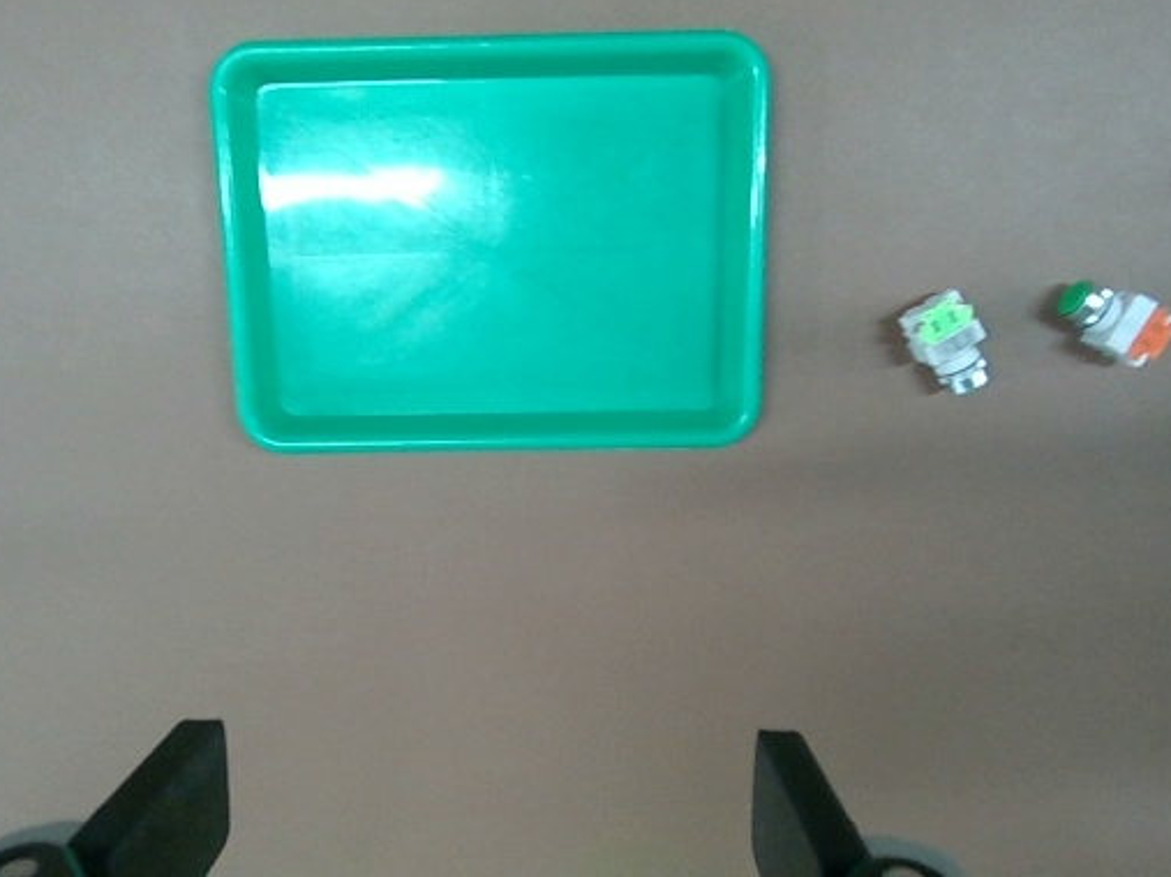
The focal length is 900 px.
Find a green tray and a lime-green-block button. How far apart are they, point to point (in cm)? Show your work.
Green tray: pixel (495, 430), depth ≈ 58.8 cm
Lime-green-block button: pixel (938, 331), depth ≈ 56.1 cm
Gap across the image ≈ 28.7 cm
Depth gap = 58.8 − 56.1 = 2.7 cm
Total distance = √(gap across the image² + depth gap²) = √(28.7² + 2.7²) = 28.8 cm
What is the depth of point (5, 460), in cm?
61.0
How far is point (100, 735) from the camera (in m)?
0.66
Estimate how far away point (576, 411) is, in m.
0.60
